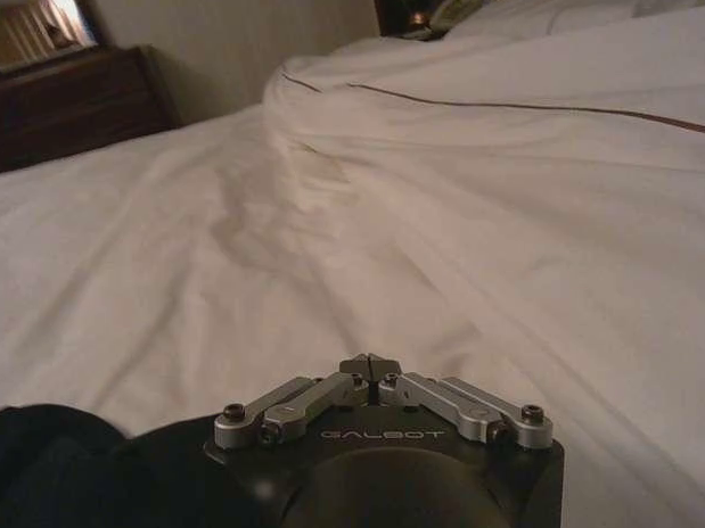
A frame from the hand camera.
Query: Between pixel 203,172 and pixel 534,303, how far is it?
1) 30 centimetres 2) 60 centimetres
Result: 2
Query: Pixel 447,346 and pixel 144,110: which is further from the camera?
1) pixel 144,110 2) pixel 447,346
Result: 1
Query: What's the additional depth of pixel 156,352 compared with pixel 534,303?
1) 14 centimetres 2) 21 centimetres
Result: 1
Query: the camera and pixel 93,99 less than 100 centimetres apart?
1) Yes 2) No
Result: 2
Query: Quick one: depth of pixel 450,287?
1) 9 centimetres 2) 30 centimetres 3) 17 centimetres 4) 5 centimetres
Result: 2
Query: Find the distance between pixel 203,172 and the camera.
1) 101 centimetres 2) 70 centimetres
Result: 2
